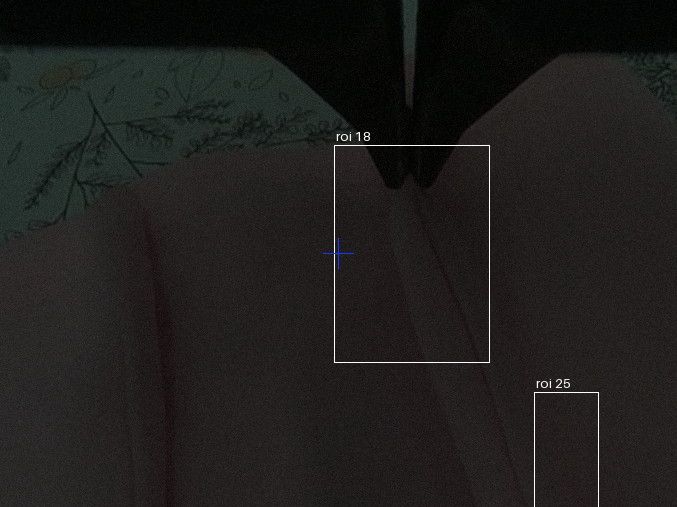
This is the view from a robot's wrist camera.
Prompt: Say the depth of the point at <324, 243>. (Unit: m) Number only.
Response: 0.156

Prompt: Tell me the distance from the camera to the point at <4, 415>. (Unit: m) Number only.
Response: 0.143

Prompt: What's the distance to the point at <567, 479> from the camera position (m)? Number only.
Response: 0.115

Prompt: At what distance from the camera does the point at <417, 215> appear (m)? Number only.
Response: 0.150

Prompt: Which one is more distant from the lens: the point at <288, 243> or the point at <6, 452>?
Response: point at <288, 243>

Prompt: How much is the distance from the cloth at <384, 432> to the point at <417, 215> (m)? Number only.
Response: 0.048

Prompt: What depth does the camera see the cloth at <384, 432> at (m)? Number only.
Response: 0.126

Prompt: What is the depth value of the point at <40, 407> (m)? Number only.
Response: 0.142

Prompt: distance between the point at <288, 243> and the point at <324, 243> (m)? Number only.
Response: 0.008

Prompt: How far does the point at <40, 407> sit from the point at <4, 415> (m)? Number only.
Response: 0.007

